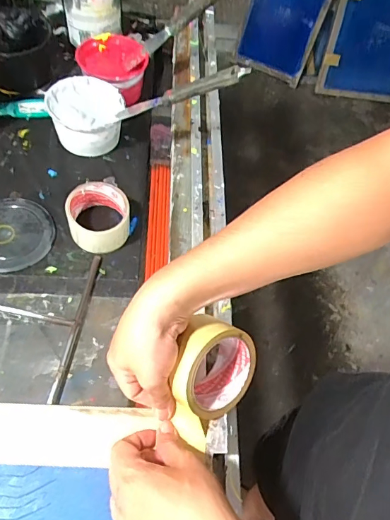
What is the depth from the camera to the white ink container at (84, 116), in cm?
65.8
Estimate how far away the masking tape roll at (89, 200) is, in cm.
57.9
